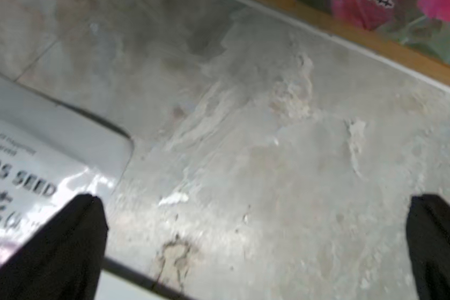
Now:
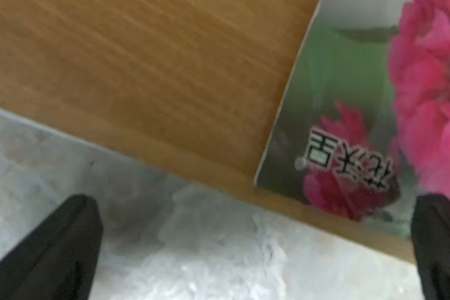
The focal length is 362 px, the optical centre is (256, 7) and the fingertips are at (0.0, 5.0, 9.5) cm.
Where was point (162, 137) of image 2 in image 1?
out of view
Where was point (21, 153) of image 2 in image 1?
out of view
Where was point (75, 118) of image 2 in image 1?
out of view
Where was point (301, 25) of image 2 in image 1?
out of view
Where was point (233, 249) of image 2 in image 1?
[274, 56]
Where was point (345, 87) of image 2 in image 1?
out of view
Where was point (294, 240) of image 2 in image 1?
[319, 53]
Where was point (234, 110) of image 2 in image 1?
out of view
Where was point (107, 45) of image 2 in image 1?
out of view
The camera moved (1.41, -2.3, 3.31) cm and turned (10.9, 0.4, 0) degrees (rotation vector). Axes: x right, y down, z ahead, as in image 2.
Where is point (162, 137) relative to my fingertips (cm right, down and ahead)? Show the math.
Same point in image 1: out of view, so can't triangulate
Estimated depth ≈ 10.7 cm
Right of the camera ≈ -2.8 cm
Down from the camera ≈ 3.6 cm
From the fingertips = (right, down, depth) - fingertips = (-2.8, 3.6, 10.7) - (0.0, 5.0, 9.5) = (-2.8, -1.4, 1.2) cm
If I closed now, would that point be between the fingertips? no
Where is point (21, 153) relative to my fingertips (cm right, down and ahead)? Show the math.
Same point in image 1: out of view, so can't triangulate
Estimated depth ≈ 10.0 cm
Right of the camera ≈ -6.5 cm
Down from the camera ≈ 3.8 cm
From the fingertips = (right, down, depth) - fingertips = (-6.5, 3.8, 10.0) - (0.0, 5.0, 9.5) = (-6.5, -1.2, 0.5) cm
If I closed now, would that point be between the fingertips? no
